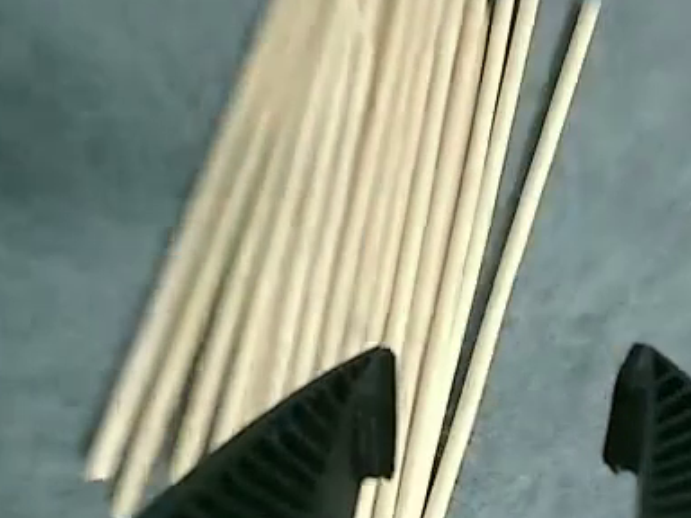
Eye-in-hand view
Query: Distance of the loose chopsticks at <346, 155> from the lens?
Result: Maybe 250 millimeters.
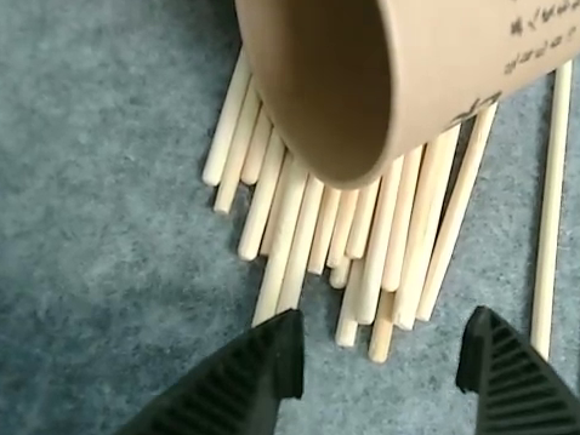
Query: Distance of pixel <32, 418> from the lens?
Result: Maybe 145 millimeters.
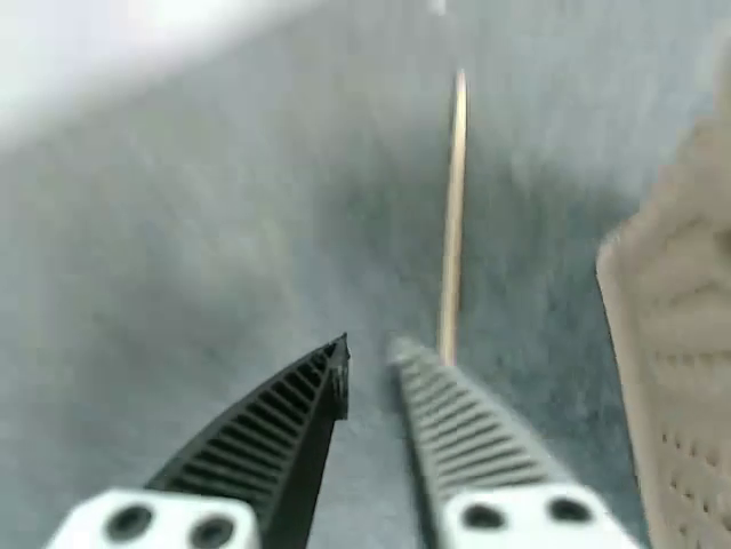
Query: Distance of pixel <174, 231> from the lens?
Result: Maybe 274 millimeters.
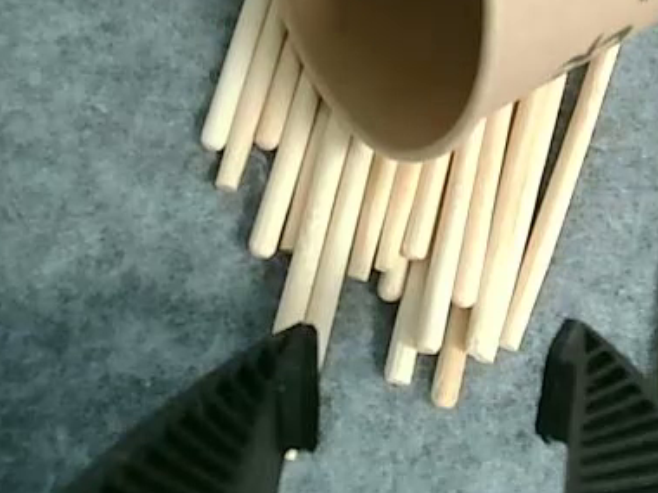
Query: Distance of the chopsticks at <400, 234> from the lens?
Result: Maybe 166 millimeters.
